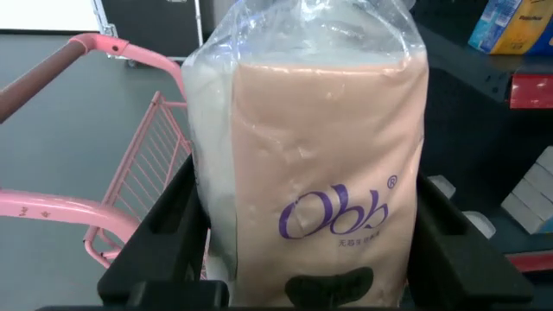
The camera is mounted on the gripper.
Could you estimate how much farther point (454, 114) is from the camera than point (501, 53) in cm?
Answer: 34.9cm.
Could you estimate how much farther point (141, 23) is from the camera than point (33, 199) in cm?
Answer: 182.7cm.
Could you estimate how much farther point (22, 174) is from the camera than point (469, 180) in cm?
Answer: 61.2cm.
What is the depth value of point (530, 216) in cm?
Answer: 67.7cm.
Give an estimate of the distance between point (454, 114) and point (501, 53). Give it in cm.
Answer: 38.4cm.
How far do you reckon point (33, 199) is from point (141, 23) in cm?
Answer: 223.8cm.
